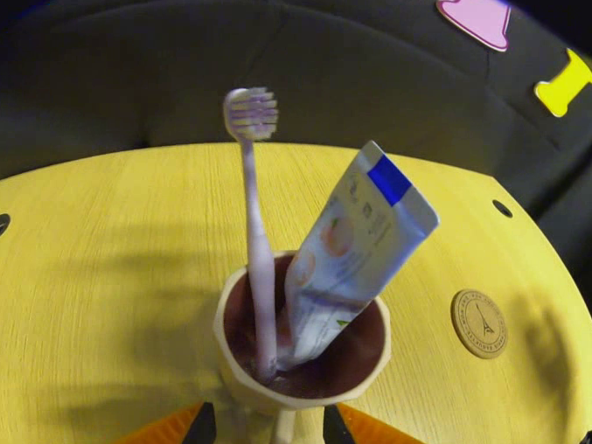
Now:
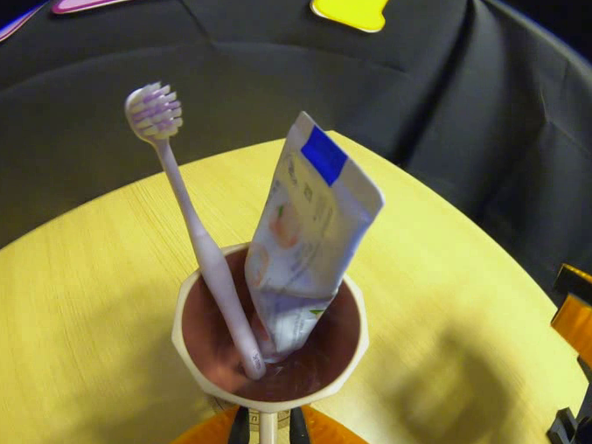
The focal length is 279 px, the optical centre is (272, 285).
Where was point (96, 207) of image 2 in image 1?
[346, 152]
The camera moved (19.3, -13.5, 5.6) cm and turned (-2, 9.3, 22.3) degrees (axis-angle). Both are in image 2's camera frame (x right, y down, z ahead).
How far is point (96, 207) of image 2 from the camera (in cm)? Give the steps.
Match in image 1: (346, 152)
Lens distortion: too large to triangulate
Estimated depth ≈ 30.9 cm
